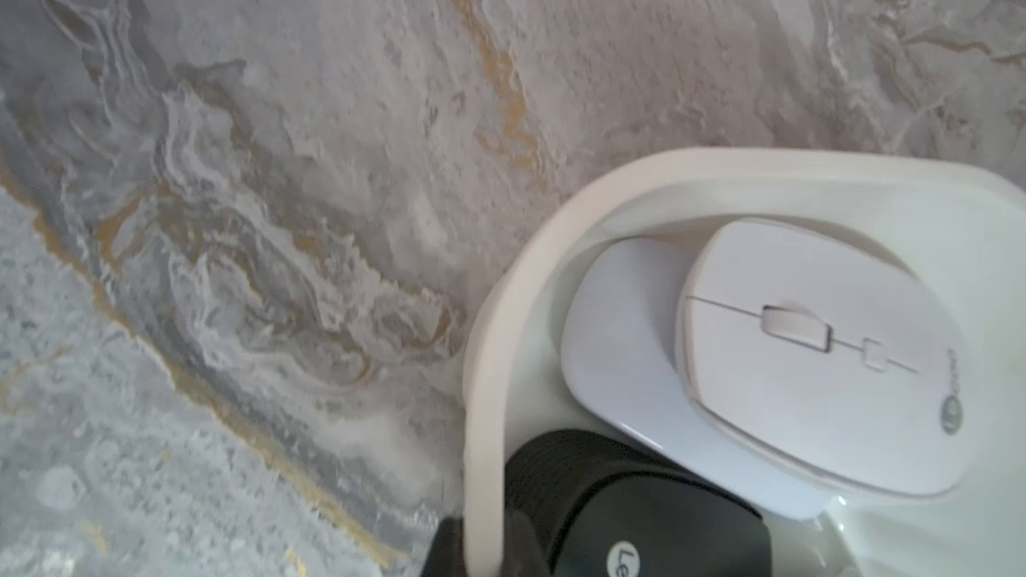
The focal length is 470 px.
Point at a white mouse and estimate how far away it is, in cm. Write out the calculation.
Location: (821, 351)
Edges: (682, 294), (979, 431)
Span in pixels = √((979 - 682)² + (431 - 294)²) = 327 px
True span ≈ 8.1 cm
Distance = focal length · true span / span in pixels = 470 · 8.1 / 327 = 11.6 cm
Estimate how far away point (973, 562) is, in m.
0.135
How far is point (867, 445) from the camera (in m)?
0.105
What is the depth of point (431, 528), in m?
0.135
